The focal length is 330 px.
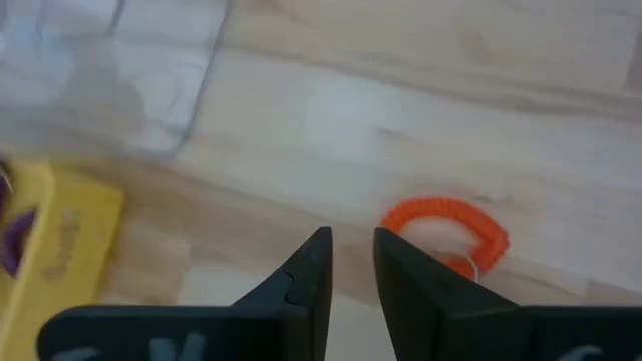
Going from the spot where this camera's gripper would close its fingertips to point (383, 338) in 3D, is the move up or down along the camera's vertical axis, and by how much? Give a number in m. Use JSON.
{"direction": "down", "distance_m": 0.059}

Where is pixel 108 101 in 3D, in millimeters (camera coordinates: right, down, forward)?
(-134, -51, 203)

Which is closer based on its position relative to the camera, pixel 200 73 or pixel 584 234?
pixel 584 234

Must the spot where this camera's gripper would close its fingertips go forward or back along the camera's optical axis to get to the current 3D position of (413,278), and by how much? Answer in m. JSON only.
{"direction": "back", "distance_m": 0.039}

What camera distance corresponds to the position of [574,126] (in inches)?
5.89

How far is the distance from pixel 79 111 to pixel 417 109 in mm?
208

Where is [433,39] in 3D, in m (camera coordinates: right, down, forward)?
(0.057, -0.073, 0.164)

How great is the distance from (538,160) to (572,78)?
0.04 m

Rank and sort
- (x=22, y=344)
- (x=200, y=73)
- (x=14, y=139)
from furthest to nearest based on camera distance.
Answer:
(x=14, y=139) → (x=200, y=73) → (x=22, y=344)

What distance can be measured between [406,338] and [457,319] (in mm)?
28

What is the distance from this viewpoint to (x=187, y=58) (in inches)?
7.58

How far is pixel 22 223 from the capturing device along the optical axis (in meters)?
0.19

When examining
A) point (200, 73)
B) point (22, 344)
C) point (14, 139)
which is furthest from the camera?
point (14, 139)

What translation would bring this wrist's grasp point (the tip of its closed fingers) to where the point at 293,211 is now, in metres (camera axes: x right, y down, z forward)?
(-0.026, -0.004, 0.066)

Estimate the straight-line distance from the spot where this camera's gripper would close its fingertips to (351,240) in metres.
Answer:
0.06

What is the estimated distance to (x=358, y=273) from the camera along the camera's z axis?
0.544 ft

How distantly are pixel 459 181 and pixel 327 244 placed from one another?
3.76 inches

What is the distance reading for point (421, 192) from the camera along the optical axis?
0.531 ft

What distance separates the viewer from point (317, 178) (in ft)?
0.57

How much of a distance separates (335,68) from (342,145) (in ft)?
0.14

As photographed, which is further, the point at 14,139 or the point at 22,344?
the point at 14,139

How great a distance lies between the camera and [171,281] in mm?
187

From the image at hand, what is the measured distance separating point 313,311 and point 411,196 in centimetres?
11.3

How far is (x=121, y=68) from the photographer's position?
0.20m

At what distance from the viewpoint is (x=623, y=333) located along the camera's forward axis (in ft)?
0.12

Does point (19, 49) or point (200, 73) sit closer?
point (200, 73)

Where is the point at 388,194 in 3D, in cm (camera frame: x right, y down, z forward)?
(3.3, 0.5, 16.5)
